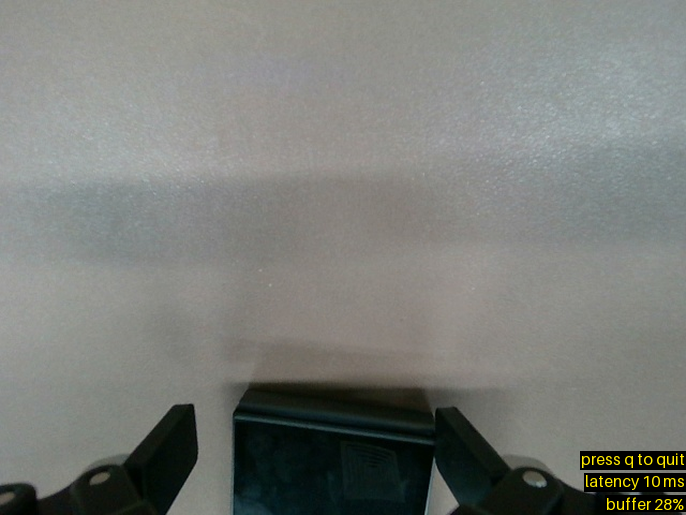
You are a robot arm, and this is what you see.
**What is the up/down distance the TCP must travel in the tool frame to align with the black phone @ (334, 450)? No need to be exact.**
Down 3 mm.

